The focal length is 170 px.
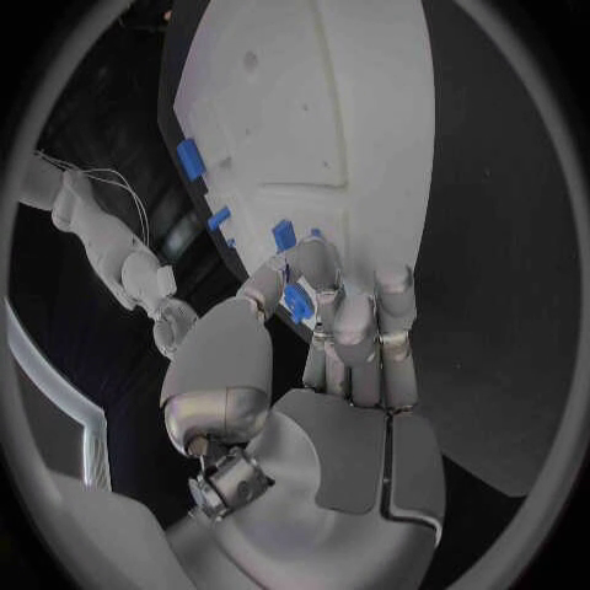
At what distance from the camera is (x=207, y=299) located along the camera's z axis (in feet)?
3.819

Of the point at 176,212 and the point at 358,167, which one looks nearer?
the point at 358,167

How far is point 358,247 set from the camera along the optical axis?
0.125 metres

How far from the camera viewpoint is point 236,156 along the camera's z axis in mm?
162

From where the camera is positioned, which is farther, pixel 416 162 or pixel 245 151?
pixel 245 151

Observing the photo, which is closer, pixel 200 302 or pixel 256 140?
pixel 256 140

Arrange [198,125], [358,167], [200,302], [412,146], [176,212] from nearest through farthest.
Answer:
[412,146] < [358,167] < [198,125] < [176,212] < [200,302]

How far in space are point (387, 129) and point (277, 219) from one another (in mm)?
129

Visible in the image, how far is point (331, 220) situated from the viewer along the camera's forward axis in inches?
4.69

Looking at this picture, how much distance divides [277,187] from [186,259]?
55.32 inches

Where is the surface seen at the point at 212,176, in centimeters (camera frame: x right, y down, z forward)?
(-15.4, -17.1, 24.6)

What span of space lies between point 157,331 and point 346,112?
1.254ft

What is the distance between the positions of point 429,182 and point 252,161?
0.148 metres

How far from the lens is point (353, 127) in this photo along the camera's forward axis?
74 mm

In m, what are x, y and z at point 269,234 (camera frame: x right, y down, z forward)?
(-0.037, -0.065, 0.211)

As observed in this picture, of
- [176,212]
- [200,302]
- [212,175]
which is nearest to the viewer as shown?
[212,175]

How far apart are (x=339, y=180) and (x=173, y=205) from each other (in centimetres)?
113.9

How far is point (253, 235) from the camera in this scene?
25.4 centimetres

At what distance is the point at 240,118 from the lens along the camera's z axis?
4.55 inches

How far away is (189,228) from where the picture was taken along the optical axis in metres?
1.018

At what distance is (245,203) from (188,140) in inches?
6.24

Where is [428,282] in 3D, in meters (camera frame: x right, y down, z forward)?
(0.092, -0.008, 0.098)

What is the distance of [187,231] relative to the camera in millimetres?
1030
